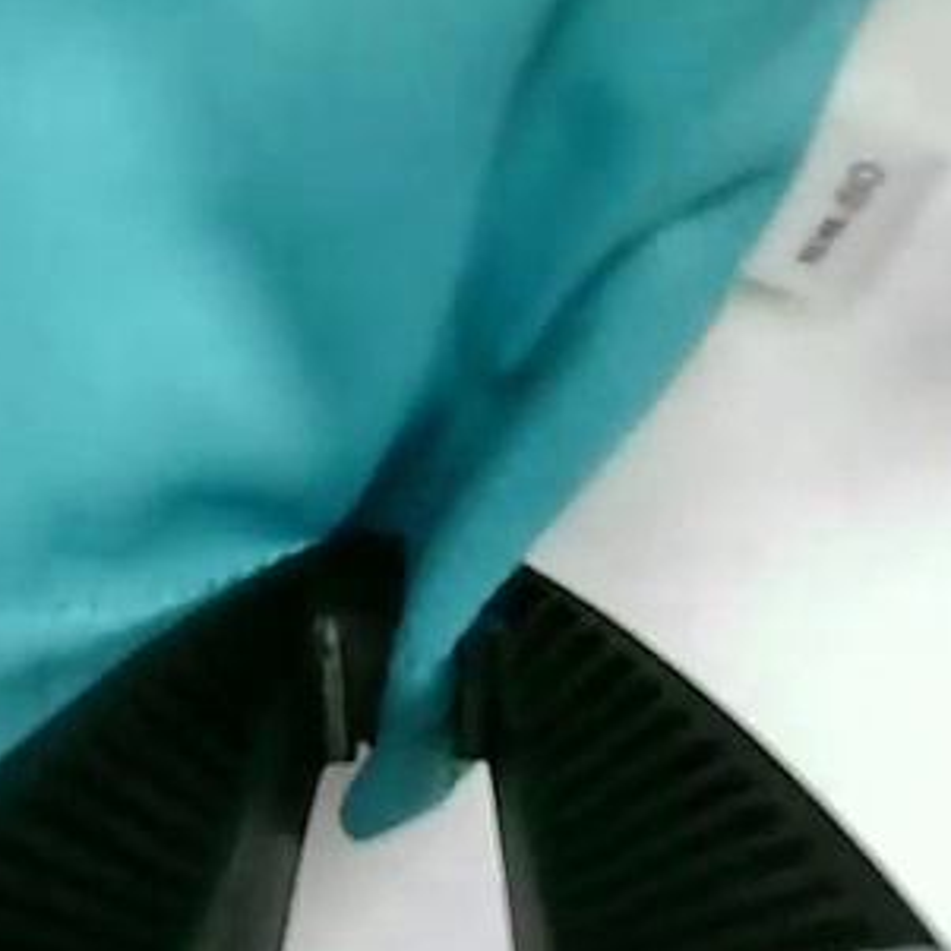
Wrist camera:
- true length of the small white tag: 0.5 inches
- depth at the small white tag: 3.9 inches
